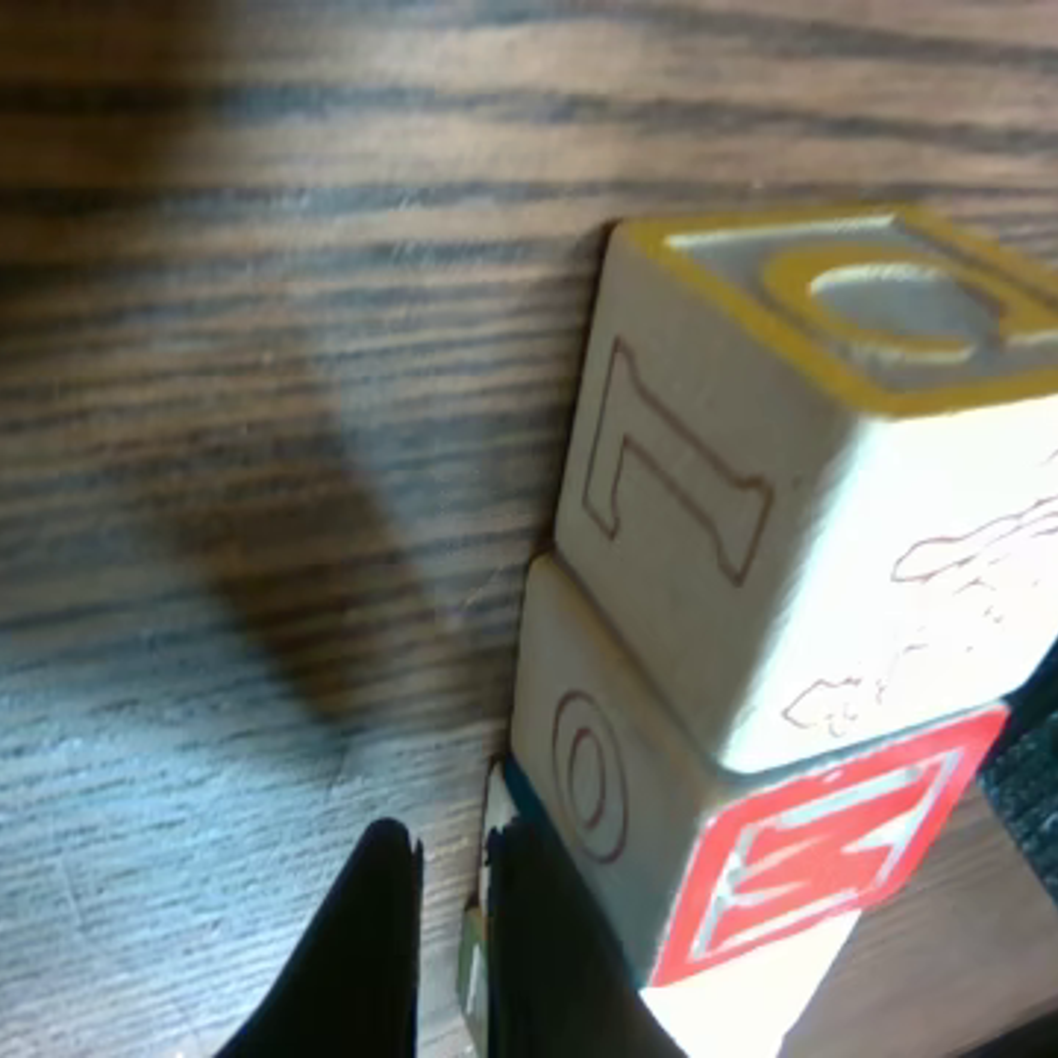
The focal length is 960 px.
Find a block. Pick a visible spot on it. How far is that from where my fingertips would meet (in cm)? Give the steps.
Where the fingertips would meet: pixel (430, 869), depth ~ 9.5 cm
Block: pixel (883, 427), depth ~ 5.1 cm
Forward = object depth - fingertip depth = 5.1 - 9.5 = -4.4 cm
Right of the fingertips ~ 2.5 cm
Down from the fingertips ~ -3.9 cm
Distance = sqrt(forward**2 + right**2 + down**2) = sqrt((-4.4)**2 + 2.5**2 + (-3.9)**2) = 6.4 cm
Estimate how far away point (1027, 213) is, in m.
0.086
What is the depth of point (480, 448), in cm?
8.0
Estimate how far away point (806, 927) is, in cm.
8.9
